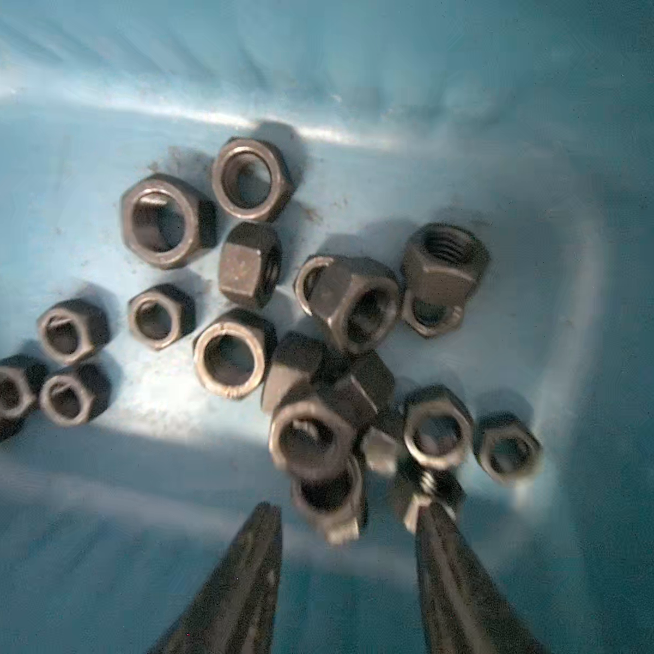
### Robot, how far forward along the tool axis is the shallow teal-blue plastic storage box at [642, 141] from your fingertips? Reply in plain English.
Close to 2.5 centimetres.

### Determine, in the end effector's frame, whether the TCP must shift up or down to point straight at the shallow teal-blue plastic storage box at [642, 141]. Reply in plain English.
Move up.

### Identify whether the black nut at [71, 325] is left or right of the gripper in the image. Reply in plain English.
It's left for the black nut at [71, 325].

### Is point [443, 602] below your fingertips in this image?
Yes.

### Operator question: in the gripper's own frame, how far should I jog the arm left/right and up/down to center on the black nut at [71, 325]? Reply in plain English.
It's 9.3 centimetres to the left and 3.1 centimetres up in the gripper's frame.

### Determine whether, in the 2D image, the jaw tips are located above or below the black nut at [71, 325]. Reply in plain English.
In the 2D image, the jaw tips are below the black nut at [71, 325].

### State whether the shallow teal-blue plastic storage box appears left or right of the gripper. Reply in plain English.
For the shallow teal-blue plastic storage box, it's right.

